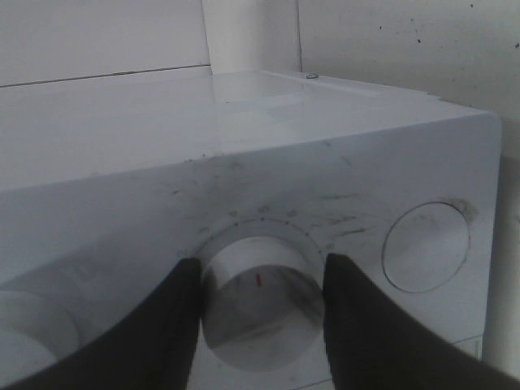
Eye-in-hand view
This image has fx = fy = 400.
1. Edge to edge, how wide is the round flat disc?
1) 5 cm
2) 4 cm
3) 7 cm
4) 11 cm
2)
